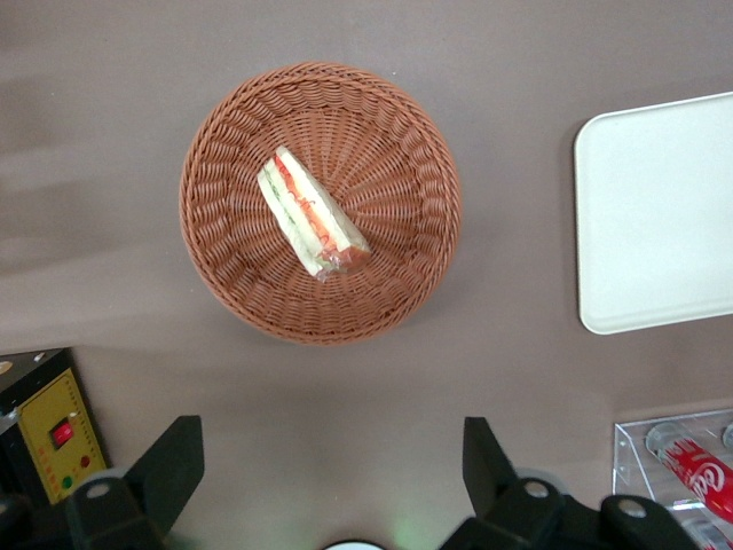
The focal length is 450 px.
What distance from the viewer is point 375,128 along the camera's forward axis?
0.479 m

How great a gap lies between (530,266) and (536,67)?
0.223m

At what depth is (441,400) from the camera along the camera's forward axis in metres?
0.593

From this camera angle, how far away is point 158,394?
58.0cm

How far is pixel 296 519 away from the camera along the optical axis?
64.3 centimetres

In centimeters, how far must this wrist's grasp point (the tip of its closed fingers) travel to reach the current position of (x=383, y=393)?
43.5

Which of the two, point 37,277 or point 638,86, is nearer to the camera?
point 638,86

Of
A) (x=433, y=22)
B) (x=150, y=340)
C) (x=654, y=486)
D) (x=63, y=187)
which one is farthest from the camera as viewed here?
(x=654, y=486)

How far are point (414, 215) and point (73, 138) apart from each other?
0.385 meters

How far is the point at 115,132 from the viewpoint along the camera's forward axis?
0.485 metres

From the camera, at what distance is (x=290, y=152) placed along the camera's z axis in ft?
1.502

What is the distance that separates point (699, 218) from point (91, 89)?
706mm

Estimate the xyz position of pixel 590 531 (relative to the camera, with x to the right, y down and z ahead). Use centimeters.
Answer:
(4.8, 5.5, 9.7)

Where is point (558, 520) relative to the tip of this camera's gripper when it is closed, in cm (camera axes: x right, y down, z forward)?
(5.3, 0.0, -6.7)

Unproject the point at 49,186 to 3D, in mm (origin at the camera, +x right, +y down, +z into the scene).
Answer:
(-362, -107, 499)

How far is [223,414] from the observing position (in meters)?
0.590

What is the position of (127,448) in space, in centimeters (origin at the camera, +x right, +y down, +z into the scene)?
(-33.0, 22.9, 60.2)

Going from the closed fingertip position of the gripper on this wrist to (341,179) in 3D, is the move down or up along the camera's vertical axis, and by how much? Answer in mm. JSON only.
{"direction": "up", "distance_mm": 163}

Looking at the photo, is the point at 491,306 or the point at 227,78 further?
the point at 491,306

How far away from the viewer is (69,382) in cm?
54.3

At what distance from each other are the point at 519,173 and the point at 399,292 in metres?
0.194

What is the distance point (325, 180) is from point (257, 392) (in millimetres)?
292

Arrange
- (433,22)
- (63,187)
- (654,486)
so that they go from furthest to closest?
(654,486) > (63,187) > (433,22)

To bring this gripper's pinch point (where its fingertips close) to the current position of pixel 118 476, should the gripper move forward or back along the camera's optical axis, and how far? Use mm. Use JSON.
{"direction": "back", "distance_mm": 53}

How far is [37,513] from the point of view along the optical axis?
105 millimetres

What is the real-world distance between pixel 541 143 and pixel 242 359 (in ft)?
1.455
